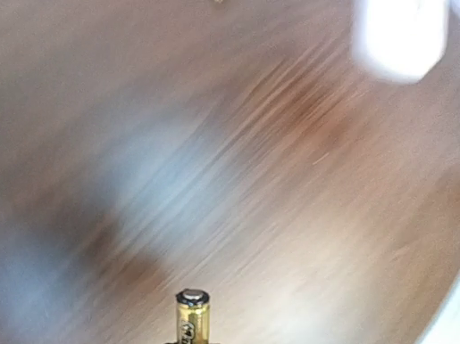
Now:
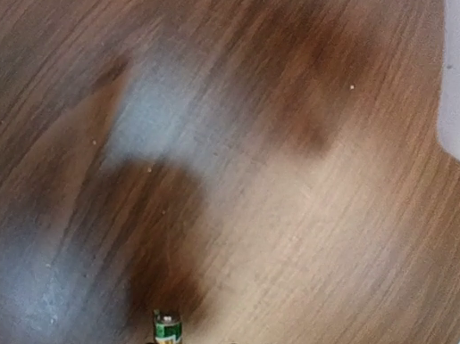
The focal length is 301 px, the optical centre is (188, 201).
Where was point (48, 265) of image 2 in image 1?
[119, 211]
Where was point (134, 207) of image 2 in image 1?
[181, 192]
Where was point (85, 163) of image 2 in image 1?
[161, 161]
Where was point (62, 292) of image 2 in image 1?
[121, 230]
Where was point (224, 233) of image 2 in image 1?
[226, 221]
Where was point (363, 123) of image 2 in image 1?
[323, 182]
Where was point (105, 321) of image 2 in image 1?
[141, 256]
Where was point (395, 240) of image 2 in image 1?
[335, 261]
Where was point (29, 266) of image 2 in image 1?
[107, 208]
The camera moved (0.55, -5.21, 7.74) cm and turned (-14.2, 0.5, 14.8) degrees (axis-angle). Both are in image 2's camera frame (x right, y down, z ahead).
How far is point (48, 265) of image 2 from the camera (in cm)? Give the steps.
In image 1: (119, 211)
Lens distortion: too large to triangulate
Depth ≈ 10.4 cm
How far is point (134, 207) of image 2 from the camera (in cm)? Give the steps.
In image 1: (181, 192)
Lens distortion: small
Without the rotation = (181, 192) rotated by (14.2, -0.5, -14.8) degrees = (166, 119)
Disparity in y = 119 - 207 = -88 px
Pixels from centre = 119 - 201 = -82 px
Depth = (focal length * move down - pixels from centre * move ahead) / disparity = (301 * (-5.21) - (-82) * 7.74) / (-88) = (-1568.21 - (-634.68)) / (-88) = -933.53 / (-88) = 10.6 cm
